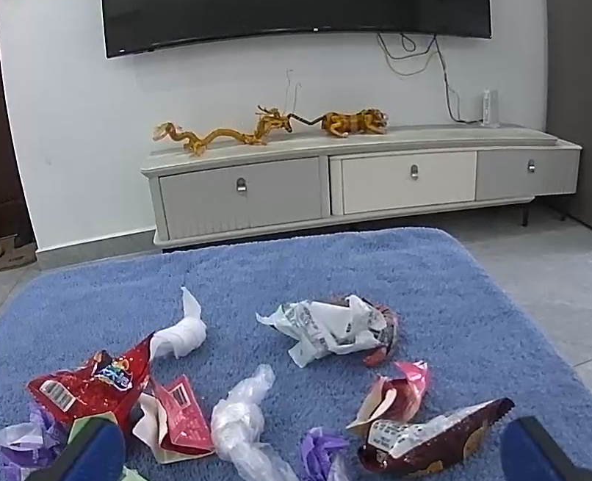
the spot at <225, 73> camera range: 5.5 ft
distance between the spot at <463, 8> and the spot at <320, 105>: 2.5 ft
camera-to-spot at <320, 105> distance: 5.9 ft
